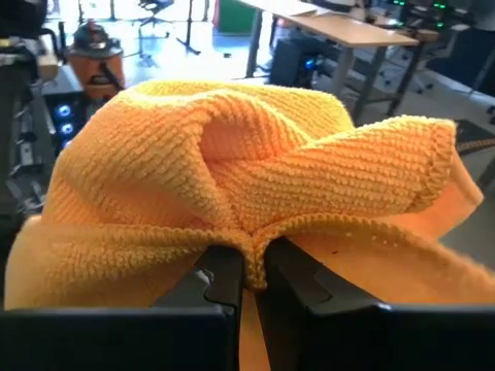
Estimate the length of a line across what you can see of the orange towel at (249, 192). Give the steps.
True size ~ 13.7 cm
Opposite edges: (47, 195), (478, 190)
Apparent size = sqrt((478 - 47)**2 + (195 - 190)**2) = 431 px
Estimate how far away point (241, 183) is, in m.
0.09
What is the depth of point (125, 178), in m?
0.09
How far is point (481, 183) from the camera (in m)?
2.50
